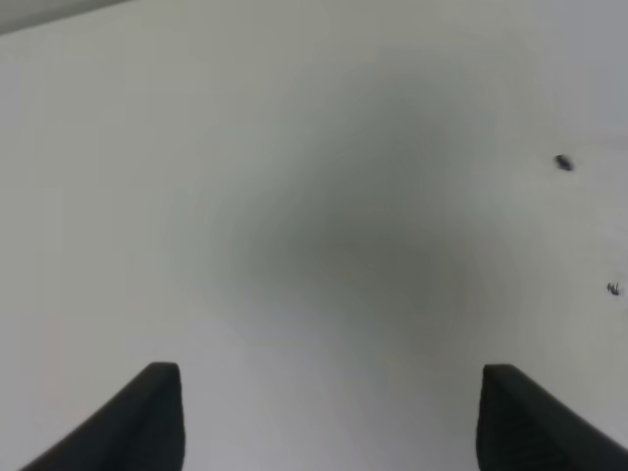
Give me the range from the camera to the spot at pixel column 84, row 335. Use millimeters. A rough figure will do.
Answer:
Its depth is about 365 millimeters.
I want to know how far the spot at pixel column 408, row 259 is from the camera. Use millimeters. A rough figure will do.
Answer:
Approximately 360 millimeters.
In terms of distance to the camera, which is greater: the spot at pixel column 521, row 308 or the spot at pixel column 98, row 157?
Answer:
The spot at pixel column 98, row 157 lies farther out.
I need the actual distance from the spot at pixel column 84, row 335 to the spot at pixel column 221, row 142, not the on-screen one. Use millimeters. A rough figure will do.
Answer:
152 millimeters or so.
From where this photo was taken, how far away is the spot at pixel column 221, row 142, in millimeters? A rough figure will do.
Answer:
I'd estimate 410 millimeters.
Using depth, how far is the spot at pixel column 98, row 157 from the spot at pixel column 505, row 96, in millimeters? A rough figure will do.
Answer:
The distance is about 280 millimeters.
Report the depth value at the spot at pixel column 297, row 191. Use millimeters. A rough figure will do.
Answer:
387 millimeters from the camera.
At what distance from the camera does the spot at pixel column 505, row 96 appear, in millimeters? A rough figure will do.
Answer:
Close to 399 millimeters.
